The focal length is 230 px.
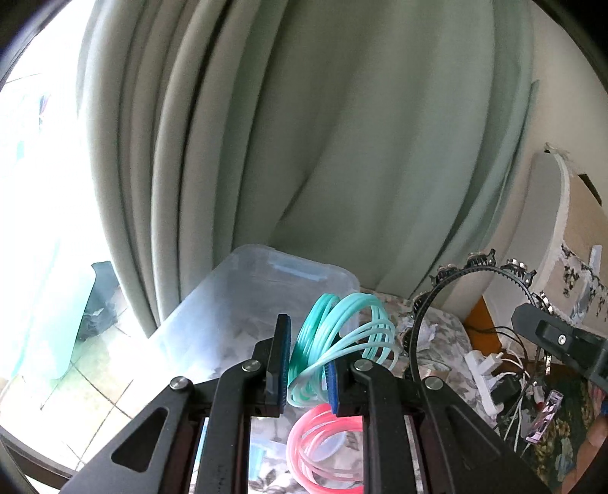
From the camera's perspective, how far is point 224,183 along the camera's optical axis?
1.215ft

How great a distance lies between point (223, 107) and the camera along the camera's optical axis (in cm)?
22.4

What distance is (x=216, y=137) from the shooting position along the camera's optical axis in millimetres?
239

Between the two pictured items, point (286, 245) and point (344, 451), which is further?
point (286, 245)

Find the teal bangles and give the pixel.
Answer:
(342, 334)

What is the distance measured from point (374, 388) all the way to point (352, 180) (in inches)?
17.78

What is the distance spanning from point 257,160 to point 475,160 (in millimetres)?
466

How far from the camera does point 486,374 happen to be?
36.9 centimetres

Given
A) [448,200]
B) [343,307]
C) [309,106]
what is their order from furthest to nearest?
[448,200] > [309,106] > [343,307]

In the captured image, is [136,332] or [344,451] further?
[136,332]

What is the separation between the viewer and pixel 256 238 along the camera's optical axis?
1.787 feet

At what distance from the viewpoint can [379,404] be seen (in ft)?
0.20

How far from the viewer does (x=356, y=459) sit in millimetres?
250

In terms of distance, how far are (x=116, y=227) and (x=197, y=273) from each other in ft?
0.47

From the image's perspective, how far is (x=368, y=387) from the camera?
69 mm

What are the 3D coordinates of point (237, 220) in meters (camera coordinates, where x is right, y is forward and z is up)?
(-0.146, 0.499, 0.089)

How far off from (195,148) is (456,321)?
2.449 feet

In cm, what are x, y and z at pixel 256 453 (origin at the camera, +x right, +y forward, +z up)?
(-6.7, 24.2, -27.2)
